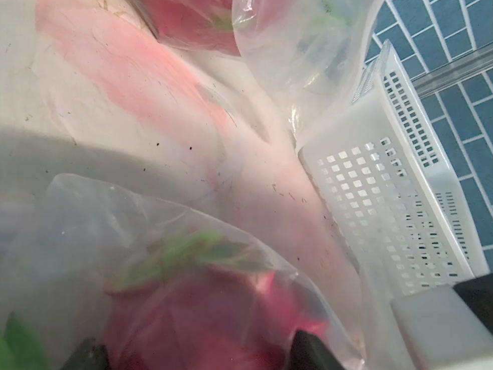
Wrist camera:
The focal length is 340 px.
How far away along the pointing direction is the white perforated plastic basket near 374,159 from the gripper fingertips (m)? Round it. Tell me briefly. Answer: Something like 0.22 m.
